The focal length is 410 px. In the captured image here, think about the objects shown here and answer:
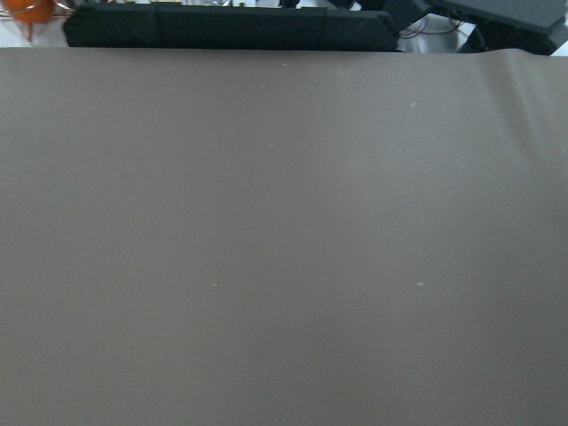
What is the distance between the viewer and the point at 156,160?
425 millimetres

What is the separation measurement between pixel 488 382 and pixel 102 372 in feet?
1.216

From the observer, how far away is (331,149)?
0.466 m

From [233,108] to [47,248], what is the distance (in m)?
0.234

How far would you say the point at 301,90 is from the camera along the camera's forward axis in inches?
19.06

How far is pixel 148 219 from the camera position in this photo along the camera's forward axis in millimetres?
404

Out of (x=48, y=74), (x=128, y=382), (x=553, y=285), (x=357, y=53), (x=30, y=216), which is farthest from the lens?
(x=357, y=53)

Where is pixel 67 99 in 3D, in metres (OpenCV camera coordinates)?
(-0.225, -0.120, 0.427)

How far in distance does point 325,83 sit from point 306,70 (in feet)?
0.090

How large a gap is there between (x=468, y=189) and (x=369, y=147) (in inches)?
4.97

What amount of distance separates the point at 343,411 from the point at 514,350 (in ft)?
0.648

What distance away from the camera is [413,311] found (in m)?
0.426

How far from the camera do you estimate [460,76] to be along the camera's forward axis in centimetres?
53.5

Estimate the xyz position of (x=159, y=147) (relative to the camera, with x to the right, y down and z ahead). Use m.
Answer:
(-0.130, -0.070, 0.430)

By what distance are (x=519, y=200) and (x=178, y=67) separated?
1.400 feet

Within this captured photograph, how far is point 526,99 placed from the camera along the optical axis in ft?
1.781

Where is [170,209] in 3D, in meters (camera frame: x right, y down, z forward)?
(-0.113, -0.006, 0.411)

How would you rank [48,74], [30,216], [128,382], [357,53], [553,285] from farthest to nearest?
[357,53], [553,285], [48,74], [30,216], [128,382]

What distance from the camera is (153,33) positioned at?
1.514 feet

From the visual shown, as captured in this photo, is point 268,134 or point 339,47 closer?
point 268,134

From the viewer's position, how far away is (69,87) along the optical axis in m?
0.432

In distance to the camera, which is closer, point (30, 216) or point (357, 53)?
point (30, 216)

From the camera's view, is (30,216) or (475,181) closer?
(30,216)
